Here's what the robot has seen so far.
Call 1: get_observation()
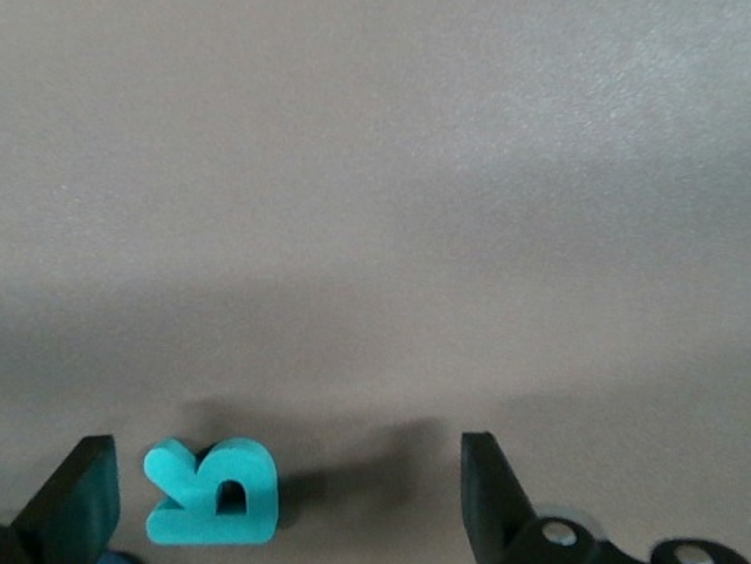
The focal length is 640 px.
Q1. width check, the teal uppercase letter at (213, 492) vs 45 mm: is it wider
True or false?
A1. false

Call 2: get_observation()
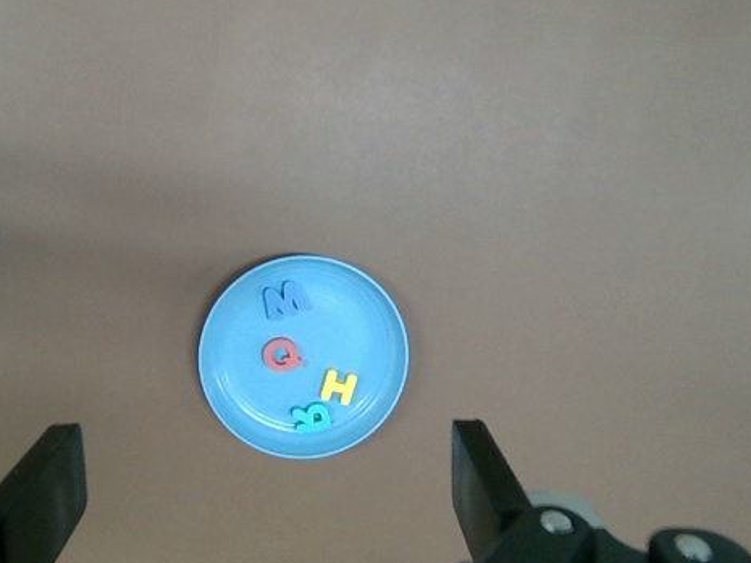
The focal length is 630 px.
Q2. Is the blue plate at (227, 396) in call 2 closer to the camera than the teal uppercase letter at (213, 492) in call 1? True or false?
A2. false

